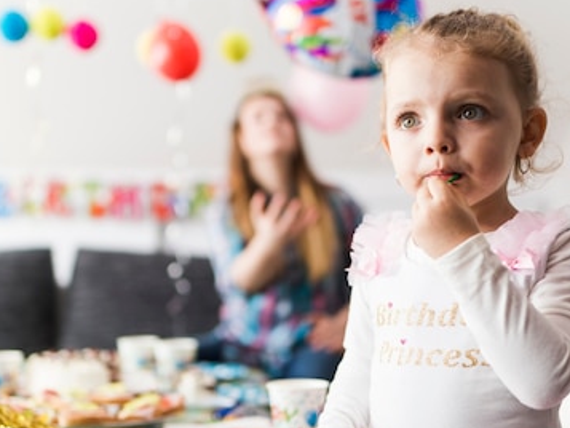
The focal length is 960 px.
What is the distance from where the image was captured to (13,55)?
3212 millimetres

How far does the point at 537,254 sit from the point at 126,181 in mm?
2602

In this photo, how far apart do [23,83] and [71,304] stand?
816 millimetres

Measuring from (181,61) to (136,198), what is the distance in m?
0.91

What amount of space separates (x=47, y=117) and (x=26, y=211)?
34 centimetres

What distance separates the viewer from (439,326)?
39.2 inches

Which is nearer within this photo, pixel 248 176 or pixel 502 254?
pixel 502 254

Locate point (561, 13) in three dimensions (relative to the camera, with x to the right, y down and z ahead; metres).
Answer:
(0.92, -0.67, 3.30)

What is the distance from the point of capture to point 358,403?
107 centimetres

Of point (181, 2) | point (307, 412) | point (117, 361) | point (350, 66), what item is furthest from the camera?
point (181, 2)

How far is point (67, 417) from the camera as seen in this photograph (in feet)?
4.92

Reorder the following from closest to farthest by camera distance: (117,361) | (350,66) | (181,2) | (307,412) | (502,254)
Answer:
(502,254)
(307,412)
(117,361)
(350,66)
(181,2)

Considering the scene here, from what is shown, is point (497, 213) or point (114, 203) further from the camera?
point (114, 203)

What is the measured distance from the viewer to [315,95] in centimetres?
277

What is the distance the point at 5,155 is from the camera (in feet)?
11.0

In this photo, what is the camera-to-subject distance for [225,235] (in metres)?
2.69

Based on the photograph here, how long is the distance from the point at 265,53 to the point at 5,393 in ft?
6.03

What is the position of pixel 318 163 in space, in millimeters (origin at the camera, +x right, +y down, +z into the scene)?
(122, -185, 3563)

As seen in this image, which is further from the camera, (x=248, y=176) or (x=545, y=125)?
(x=248, y=176)

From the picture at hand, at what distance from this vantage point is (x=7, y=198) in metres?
3.33

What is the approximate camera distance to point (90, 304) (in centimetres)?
297

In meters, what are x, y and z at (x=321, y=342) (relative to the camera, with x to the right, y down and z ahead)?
(0.10, 0.34, 2.55)

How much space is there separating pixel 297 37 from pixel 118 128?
1.14m
